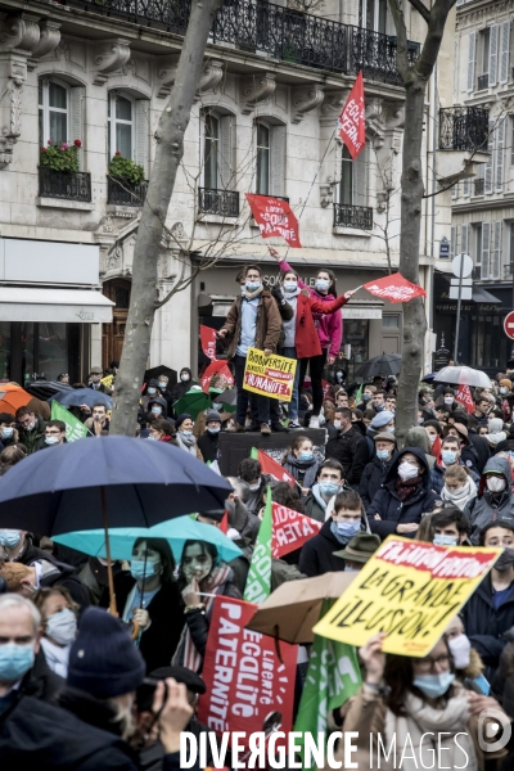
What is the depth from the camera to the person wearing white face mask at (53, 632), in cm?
530.5
